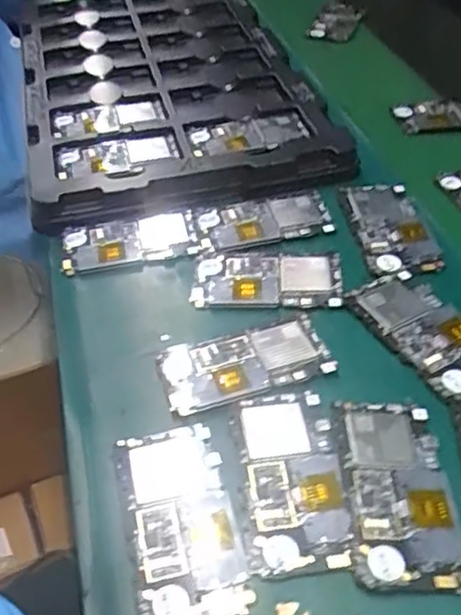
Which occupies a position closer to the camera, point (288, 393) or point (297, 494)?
point (297, 494)

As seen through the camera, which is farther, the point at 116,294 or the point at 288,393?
the point at 116,294

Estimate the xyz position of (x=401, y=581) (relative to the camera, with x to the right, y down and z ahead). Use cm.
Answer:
(9.7, 15.5, 36.5)

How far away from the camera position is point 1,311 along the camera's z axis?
4.817ft

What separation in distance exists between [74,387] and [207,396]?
0.105 m

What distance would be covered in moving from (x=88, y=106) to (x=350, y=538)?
571 millimetres

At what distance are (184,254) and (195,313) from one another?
2.93 inches

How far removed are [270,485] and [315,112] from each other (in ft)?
1.459

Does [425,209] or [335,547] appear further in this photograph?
[425,209]

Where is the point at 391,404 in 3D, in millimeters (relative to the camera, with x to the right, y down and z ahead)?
(112, 68, 447)

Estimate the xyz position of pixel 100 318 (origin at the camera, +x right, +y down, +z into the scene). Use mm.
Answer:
(-110, 9, 527)

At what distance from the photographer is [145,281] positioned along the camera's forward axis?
1.827ft

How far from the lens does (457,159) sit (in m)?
0.708

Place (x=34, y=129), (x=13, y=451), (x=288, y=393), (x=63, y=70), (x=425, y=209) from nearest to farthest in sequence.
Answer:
(x=288, y=393), (x=425, y=209), (x=34, y=129), (x=63, y=70), (x=13, y=451)

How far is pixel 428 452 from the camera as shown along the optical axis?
1.385ft

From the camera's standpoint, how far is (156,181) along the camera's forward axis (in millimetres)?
624

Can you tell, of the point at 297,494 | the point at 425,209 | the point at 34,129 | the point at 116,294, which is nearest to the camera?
the point at 297,494

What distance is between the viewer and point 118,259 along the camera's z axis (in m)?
0.574

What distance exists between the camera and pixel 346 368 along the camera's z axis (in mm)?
468

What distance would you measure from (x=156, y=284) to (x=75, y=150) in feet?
0.713

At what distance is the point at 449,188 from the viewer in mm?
660

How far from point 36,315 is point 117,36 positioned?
77.9cm

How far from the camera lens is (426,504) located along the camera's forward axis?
0.395 metres
